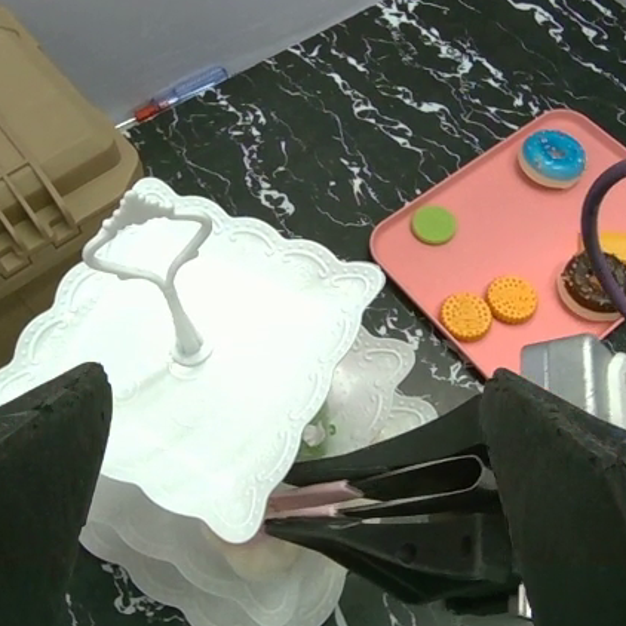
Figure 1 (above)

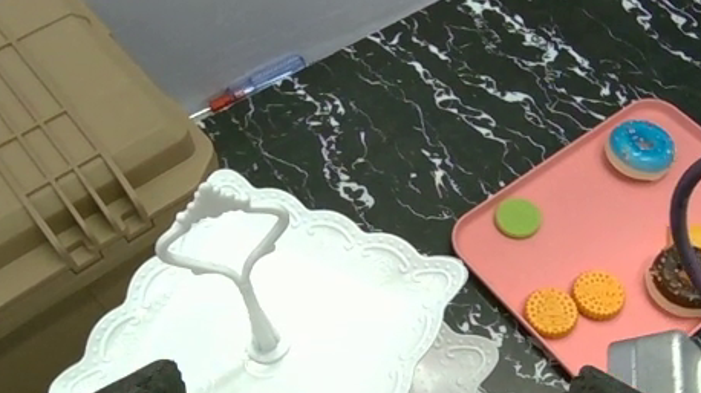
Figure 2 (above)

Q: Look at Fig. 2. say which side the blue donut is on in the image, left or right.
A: Right.
